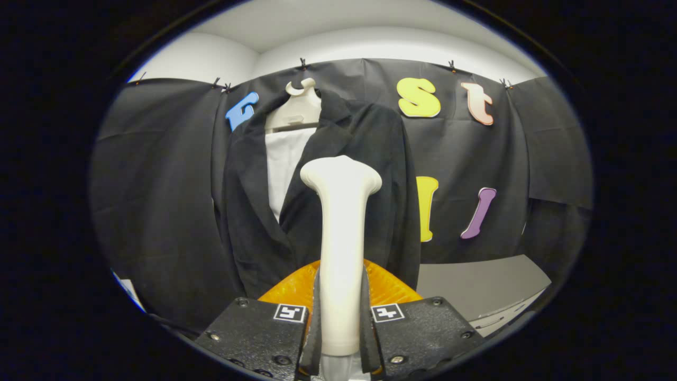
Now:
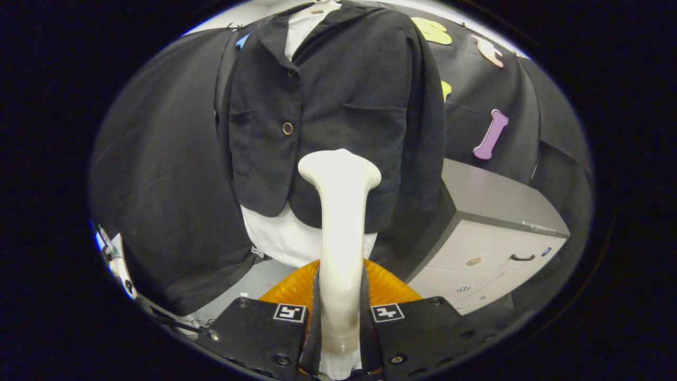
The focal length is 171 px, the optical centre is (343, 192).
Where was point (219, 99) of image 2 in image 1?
[217, 188]
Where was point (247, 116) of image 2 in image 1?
[252, 267]
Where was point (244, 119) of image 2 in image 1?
[249, 268]
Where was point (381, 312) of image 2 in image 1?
on the gripper
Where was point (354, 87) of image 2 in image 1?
hidden
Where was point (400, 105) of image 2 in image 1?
hidden
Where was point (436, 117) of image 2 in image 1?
[412, 274]
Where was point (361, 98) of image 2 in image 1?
hidden
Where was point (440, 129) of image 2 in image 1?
[414, 283]
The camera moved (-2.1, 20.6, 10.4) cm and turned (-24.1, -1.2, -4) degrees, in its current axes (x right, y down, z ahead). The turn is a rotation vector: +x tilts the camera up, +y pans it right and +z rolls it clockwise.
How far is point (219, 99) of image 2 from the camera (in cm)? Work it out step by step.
Match in image 1: (217, 188)
Lens distortion: too large to triangulate
Estimated depth ≈ 61.6 cm
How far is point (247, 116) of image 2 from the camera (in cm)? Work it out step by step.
Match in image 1: (252, 267)
Lens distortion: too large to triangulate
Estimated depth ≈ 26.2 cm
